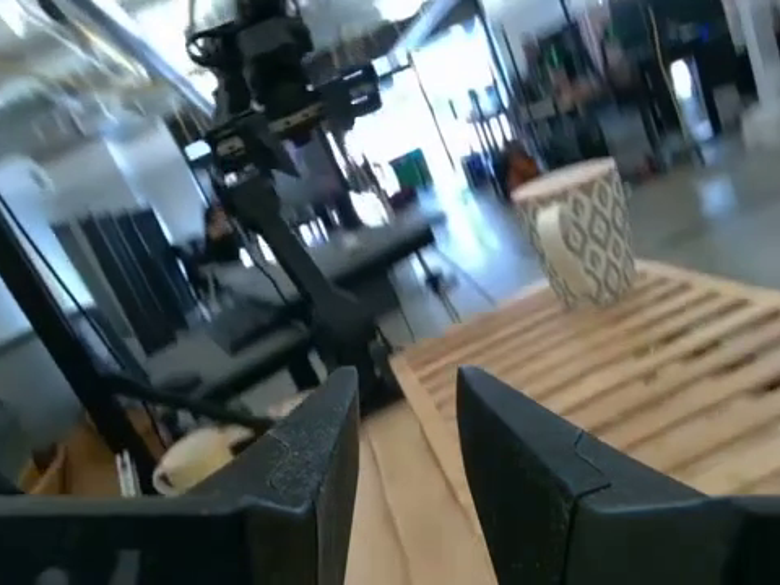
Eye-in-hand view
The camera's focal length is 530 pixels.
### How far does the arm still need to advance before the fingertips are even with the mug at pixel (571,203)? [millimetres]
Around 306 millimetres to go.

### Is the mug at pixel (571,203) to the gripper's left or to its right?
It's right for the mug at pixel (571,203).

